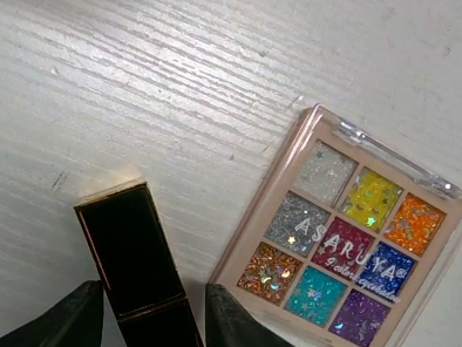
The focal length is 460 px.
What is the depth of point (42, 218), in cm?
15.1
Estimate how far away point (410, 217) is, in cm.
16.2
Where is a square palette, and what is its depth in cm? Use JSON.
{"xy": [345, 242], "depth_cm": 16.0}
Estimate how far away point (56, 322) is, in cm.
10.5
